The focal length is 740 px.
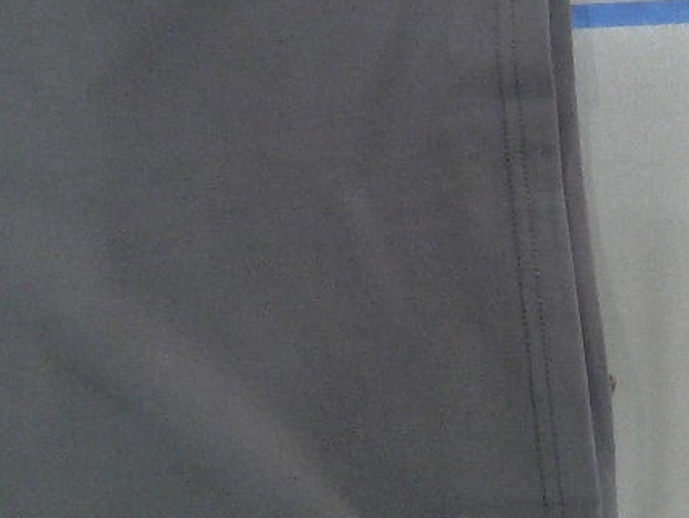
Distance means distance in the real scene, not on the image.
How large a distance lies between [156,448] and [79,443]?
0.034 m

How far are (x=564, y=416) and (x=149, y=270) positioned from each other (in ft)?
0.570

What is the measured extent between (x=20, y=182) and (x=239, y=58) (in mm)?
108

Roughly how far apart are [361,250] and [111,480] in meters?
0.134

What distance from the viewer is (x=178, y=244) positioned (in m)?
0.308

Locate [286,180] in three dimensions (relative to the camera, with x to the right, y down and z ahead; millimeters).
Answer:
(-23, -31, 297)

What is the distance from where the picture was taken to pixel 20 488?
0.313 m

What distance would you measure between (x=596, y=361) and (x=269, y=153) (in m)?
0.151

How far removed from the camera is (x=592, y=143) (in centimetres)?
27.9

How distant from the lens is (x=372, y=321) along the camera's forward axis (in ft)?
0.943

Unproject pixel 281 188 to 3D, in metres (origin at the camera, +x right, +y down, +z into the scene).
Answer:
(-0.025, -0.028, 0.298)

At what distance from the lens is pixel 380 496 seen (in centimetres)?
28.2

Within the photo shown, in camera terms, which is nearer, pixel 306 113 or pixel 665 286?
pixel 665 286

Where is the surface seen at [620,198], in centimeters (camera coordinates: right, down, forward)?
(10.5, -2.3, 27.6)

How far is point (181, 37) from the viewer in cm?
31.5

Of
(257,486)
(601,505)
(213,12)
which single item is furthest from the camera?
(213,12)

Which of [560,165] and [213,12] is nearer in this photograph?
[560,165]

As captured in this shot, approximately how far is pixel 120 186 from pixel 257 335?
0.086 metres

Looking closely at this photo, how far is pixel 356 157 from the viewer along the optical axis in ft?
0.958

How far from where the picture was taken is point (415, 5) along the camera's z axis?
29.2 centimetres

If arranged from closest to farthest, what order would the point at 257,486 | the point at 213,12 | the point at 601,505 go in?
the point at 601,505
the point at 257,486
the point at 213,12

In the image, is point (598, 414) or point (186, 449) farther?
point (186, 449)

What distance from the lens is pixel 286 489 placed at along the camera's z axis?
284 mm
